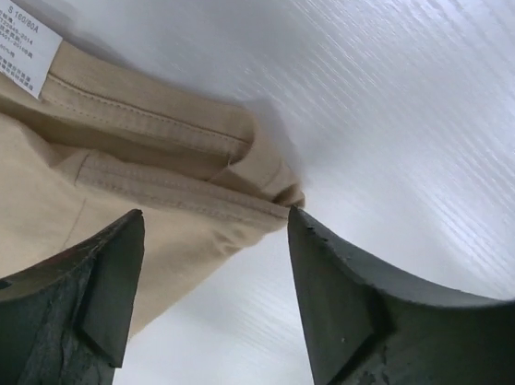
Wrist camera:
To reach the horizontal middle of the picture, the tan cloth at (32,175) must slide right.
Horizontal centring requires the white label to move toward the right.
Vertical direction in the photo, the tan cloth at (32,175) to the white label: up.
